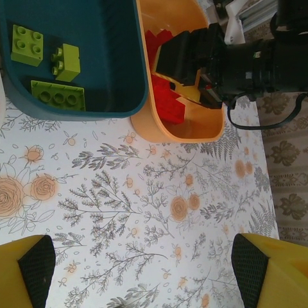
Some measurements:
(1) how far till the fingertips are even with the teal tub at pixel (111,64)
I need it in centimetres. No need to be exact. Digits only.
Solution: 30
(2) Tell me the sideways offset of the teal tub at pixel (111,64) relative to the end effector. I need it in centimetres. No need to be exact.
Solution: 4 to the left
